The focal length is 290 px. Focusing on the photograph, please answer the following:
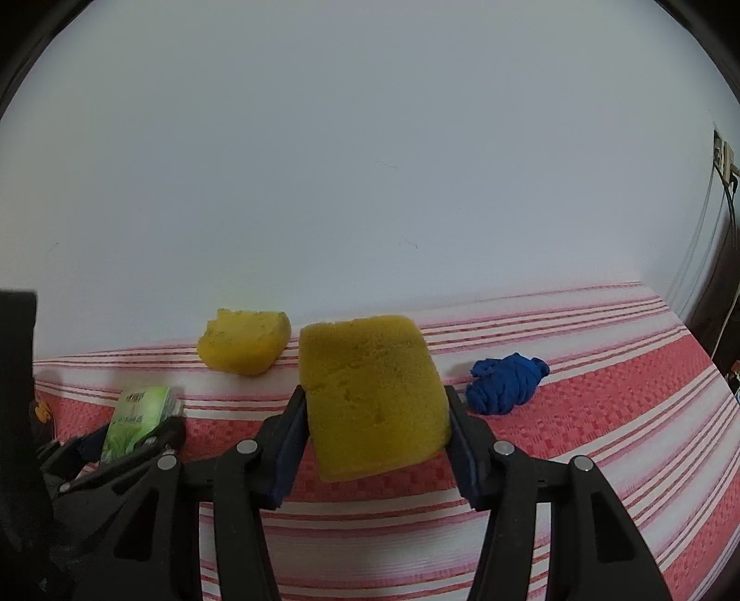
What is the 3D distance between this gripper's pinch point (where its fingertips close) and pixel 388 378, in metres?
0.024

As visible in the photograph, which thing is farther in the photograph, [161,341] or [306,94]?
[161,341]

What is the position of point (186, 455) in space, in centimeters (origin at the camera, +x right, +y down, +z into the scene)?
(-12.1, 9.0, 14.4)

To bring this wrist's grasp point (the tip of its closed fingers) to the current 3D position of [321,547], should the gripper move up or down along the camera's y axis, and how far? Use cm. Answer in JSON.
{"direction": "down", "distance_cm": 7.7}

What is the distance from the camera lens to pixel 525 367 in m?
0.159

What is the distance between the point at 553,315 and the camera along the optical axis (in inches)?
9.14

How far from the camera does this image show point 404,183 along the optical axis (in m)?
0.189

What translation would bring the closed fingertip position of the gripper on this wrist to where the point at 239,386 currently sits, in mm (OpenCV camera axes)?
(-96, 13, 63)

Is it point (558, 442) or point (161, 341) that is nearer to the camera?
point (558, 442)

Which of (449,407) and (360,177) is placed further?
(360,177)

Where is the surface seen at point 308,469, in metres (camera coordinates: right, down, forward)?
(-0.034, 0.085, 0.143)

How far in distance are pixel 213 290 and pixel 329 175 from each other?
0.138 meters

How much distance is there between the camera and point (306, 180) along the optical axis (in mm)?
179

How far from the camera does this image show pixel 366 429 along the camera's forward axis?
9.8 cm

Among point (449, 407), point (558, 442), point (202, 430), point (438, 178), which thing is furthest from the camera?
point (438, 178)

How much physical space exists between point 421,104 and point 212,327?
0.231m

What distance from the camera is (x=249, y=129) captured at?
148 mm

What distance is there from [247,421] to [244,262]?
0.123 metres

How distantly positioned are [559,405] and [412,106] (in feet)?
0.746

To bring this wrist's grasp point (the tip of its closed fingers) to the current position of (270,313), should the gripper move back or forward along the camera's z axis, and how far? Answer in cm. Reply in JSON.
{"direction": "forward", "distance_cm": 9.2}

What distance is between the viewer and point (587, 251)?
0.783 feet

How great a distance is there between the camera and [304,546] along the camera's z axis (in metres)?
0.106

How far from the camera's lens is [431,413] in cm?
10.0

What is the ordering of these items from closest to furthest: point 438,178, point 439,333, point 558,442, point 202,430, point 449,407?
point 449,407 < point 558,442 < point 202,430 < point 438,178 < point 439,333

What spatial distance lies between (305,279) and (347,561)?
0.202m

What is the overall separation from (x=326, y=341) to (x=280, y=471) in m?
0.063

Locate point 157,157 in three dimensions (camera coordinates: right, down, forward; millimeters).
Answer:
(-158, -120, 143)
